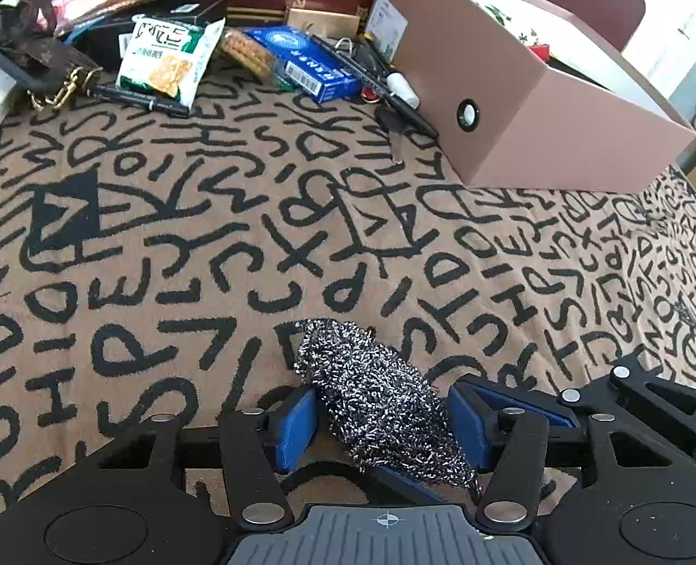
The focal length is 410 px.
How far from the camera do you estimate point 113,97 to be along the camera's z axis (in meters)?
0.25

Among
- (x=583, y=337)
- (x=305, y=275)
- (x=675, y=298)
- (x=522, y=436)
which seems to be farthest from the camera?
(x=675, y=298)

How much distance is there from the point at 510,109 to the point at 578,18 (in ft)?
1.26

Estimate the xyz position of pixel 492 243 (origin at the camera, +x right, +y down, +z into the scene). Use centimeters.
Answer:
(9.7, -2.7, 26.5)

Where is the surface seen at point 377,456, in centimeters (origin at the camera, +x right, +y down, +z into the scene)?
(0.9, 5.8, 13.0)

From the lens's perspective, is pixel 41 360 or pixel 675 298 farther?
pixel 675 298

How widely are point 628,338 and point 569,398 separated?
0.17 metres

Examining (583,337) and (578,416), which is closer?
(578,416)

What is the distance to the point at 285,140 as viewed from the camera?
0.27 m

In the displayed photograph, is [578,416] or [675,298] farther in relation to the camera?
[675,298]

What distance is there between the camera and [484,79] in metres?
0.26

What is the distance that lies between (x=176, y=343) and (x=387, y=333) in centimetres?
10.0

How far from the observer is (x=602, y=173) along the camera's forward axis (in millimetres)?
341

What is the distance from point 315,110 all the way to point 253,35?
0.346 ft

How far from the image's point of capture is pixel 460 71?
282 millimetres

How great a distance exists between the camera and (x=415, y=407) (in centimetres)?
13.8

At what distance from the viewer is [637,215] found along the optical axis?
0.39m

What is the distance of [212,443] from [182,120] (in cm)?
23.8

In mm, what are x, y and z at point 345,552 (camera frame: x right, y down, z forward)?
(-1, 39, 51)

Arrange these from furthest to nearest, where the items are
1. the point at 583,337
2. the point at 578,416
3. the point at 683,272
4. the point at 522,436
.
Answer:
the point at 683,272 → the point at 583,337 → the point at 578,416 → the point at 522,436

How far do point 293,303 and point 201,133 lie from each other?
14.3 centimetres

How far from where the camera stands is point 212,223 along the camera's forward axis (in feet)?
0.69

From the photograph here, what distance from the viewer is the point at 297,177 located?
0.25m
